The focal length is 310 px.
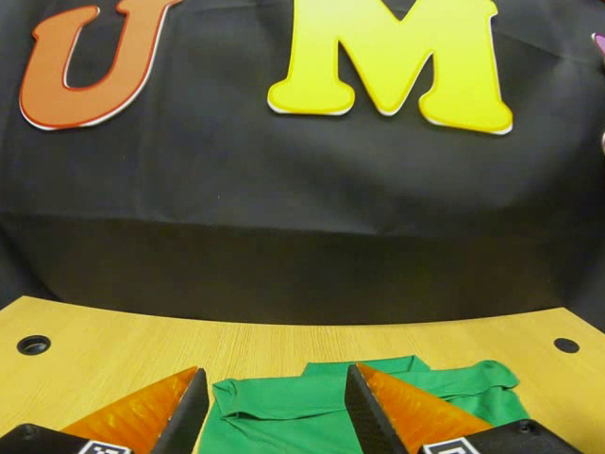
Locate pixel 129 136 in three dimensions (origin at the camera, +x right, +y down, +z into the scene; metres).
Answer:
(-0.219, -0.138, 0.330)

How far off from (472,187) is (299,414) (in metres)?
0.400

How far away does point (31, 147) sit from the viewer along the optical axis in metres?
0.301

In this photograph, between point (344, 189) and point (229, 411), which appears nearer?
point (229, 411)

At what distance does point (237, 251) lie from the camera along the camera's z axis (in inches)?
15.01

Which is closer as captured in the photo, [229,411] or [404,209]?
[229,411]

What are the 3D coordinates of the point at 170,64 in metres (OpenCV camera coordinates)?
(-0.168, -0.251, 0.322)

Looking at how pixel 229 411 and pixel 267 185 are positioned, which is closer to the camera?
pixel 229 411

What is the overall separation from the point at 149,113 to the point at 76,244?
24.0cm

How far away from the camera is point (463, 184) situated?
382 millimetres

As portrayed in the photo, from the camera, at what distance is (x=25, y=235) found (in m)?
0.334

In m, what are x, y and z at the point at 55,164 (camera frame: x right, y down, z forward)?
(-0.344, -0.110, 0.314)

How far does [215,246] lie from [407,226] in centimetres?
25.1

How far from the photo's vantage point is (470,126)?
14.58 inches

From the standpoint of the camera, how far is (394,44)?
0.344m

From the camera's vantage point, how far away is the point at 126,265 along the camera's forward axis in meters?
0.375

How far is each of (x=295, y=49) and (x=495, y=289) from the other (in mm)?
533

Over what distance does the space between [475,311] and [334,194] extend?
353mm

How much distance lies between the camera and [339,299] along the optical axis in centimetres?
43.2

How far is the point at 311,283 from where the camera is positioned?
16.29 inches

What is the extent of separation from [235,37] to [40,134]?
0.326 metres
